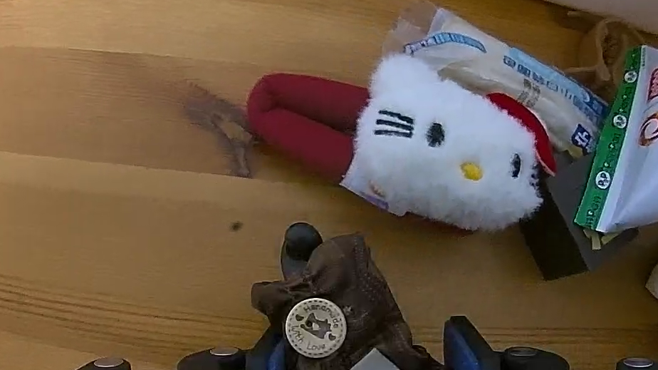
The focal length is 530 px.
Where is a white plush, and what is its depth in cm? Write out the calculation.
Position in the image: (405, 173)
Opposite edges: (362, 112), (536, 207)
Apparent span = sqrt((536 - 362)^2 + (207 - 112)^2) = 198 px
Real span: about 6.9 cm
Distance = focal length * real span / apparent span = 530 * 6.9 / 198 = 18.5 cm
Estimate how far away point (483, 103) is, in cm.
17.5
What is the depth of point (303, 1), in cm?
22.5
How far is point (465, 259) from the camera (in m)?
0.211
